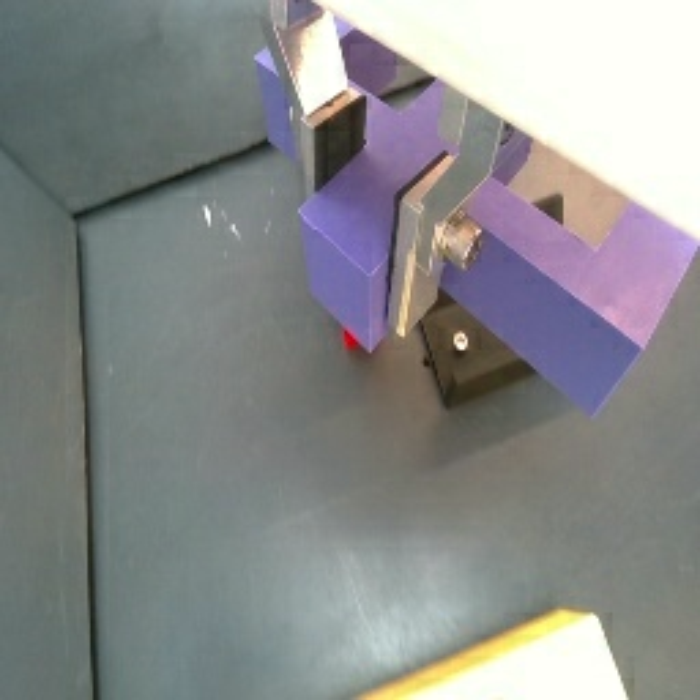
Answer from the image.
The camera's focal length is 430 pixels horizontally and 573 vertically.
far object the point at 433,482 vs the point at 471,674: the point at 433,482
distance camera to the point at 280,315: 36 cm
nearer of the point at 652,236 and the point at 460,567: the point at 652,236
